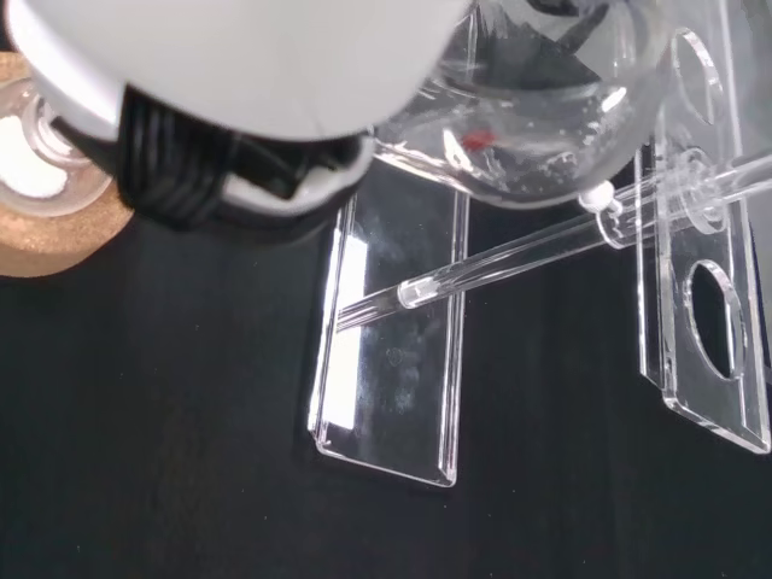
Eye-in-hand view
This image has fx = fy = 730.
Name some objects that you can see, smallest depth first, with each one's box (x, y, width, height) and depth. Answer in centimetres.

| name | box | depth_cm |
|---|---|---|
| clear glass tube | [338, 150, 434, 181] | 28.3 |
| clear acrylic rack | [308, 0, 464, 486] | 39.2 |

